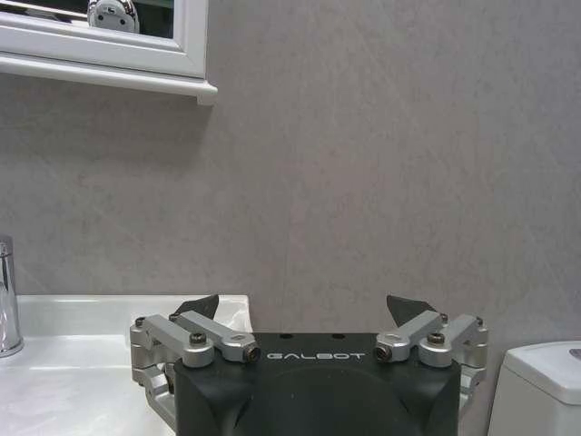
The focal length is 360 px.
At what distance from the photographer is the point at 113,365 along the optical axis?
0.566 meters

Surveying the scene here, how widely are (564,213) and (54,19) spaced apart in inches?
44.89

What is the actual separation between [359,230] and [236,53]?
42.6 centimetres

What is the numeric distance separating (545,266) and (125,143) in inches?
40.31

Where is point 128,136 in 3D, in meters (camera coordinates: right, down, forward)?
(-0.277, -0.148, 0.623)

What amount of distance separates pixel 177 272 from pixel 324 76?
47.5 centimetres

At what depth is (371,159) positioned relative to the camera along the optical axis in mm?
740

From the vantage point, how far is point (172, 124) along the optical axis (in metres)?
0.637

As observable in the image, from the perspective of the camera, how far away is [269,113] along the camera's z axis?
0.675 m

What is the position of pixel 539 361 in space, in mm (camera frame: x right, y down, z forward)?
(608, 338, 836)

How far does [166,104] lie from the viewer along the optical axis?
24.77 inches

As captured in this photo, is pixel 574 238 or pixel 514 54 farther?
pixel 574 238

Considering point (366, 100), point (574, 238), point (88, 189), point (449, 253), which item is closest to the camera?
point (88, 189)

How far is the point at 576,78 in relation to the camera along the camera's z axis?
2.721 feet

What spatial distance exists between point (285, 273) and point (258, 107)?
1.102 feet

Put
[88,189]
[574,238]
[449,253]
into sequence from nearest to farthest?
[88,189], [449,253], [574,238]

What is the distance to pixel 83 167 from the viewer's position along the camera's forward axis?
0.614 metres

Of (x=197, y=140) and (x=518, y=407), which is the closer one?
(x=197, y=140)

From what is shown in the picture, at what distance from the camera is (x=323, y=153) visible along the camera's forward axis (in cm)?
71.4

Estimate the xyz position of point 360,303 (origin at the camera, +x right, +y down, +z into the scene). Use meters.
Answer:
(0.169, 0.186, 0.792)

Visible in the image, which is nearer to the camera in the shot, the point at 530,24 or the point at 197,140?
the point at 197,140

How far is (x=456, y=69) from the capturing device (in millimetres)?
752

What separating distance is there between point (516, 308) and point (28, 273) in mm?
1093
